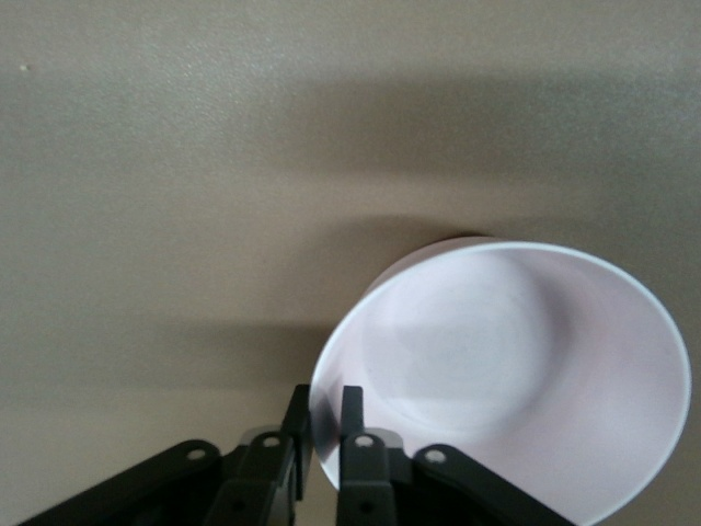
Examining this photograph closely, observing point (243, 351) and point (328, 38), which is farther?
point (243, 351)

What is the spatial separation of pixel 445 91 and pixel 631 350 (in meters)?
0.101

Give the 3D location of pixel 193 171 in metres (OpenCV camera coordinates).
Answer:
(-0.058, -0.035, 0.153)

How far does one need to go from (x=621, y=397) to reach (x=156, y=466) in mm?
139

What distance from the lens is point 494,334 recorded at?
15.6 cm

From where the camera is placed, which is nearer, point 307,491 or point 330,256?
point 330,256

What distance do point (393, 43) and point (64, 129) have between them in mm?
119

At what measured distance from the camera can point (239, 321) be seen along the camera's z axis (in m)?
0.173

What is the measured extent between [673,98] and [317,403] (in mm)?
152

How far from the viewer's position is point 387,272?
0.145 metres

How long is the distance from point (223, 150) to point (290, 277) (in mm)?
52

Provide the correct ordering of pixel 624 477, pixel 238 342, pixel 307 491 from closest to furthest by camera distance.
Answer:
pixel 624 477, pixel 238 342, pixel 307 491

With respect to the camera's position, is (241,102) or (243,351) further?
(243,351)

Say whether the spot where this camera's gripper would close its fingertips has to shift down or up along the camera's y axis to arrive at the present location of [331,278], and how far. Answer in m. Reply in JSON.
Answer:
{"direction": "up", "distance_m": 0.058}

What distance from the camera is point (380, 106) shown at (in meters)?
0.143

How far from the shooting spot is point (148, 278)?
168mm

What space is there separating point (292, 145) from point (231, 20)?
43mm

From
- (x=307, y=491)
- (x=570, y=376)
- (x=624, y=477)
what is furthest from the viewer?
(x=307, y=491)

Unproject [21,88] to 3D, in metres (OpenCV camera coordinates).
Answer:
(-0.114, -0.062, 0.145)

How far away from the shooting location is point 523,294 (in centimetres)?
14.8

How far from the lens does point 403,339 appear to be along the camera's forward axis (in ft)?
0.515

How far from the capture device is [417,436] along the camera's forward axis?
16.6 cm

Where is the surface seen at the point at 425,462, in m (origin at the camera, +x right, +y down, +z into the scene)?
(0.019, 0.051, 0.110)

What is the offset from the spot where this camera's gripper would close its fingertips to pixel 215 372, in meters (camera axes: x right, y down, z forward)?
(-0.049, -0.018, 0.017)

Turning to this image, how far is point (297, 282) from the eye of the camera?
6.52 inches

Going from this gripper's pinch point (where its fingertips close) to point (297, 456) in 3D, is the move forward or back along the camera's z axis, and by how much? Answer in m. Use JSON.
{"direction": "back", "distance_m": 0.036}

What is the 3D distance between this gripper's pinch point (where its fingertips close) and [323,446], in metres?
0.031
